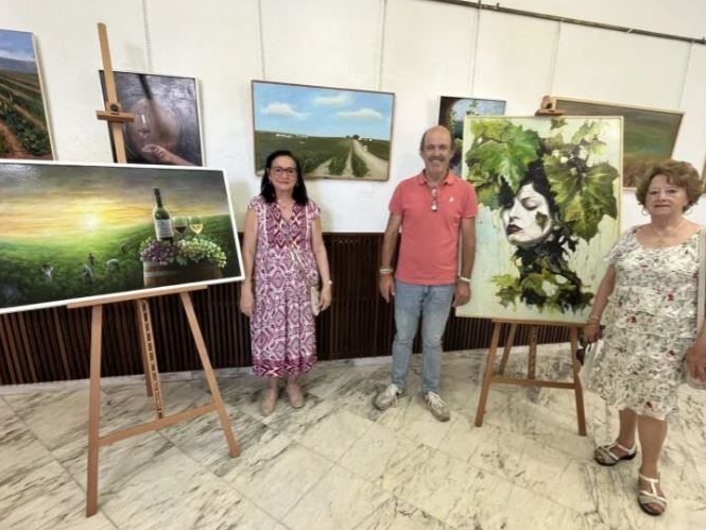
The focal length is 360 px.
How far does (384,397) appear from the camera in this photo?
2.29 meters

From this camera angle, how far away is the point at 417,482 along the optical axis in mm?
1705

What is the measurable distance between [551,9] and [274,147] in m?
2.13

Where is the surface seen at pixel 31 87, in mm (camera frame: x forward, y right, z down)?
(2019, -1728, -953)

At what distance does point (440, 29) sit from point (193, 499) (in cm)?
299

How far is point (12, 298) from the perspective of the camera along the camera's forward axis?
1.42 meters

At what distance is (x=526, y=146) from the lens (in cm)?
195

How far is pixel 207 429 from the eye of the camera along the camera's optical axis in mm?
2069

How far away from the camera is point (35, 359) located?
236 centimetres

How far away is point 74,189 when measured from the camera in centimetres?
155

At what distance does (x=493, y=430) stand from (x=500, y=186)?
1425mm

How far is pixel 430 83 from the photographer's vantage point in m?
2.45

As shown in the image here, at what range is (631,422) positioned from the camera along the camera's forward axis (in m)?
1.78

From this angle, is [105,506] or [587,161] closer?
[105,506]

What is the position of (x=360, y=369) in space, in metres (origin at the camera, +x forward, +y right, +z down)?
(2.78, 0.06, 0.81)

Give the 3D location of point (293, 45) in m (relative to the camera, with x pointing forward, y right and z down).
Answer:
(2.25, -0.36, -1.35)

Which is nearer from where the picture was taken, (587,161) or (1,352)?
(587,161)

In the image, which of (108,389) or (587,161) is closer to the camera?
(587,161)

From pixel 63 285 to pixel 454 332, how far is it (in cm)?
252

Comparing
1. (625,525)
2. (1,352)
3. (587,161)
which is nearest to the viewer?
(625,525)

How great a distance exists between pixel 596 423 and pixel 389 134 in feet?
7.46

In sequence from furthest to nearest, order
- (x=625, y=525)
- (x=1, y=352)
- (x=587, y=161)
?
(x=1, y=352) > (x=587, y=161) > (x=625, y=525)

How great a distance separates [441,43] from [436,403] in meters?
2.34
